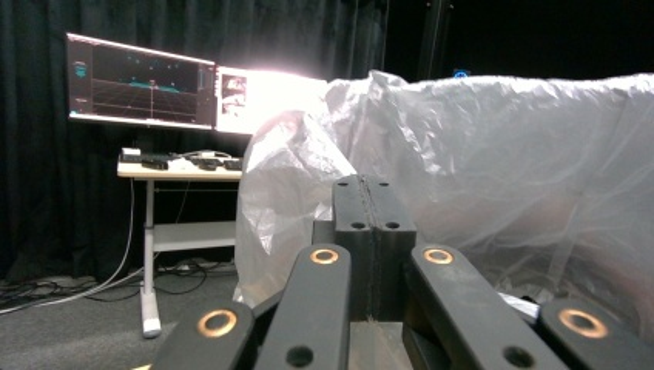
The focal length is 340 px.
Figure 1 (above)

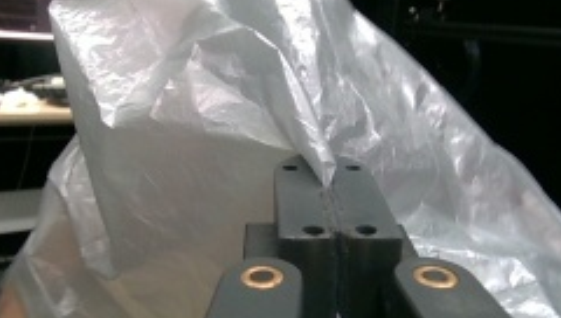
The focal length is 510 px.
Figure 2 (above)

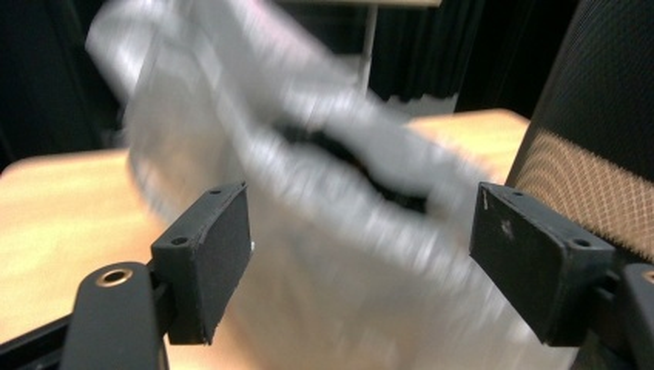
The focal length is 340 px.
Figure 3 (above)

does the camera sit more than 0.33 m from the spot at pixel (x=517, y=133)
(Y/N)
Y.
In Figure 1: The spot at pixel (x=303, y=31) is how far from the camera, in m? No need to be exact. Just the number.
2.1
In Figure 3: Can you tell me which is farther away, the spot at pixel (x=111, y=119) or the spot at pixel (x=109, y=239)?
spot at pixel (x=111, y=119)
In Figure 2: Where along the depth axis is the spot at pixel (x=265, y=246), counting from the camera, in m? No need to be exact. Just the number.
0.1
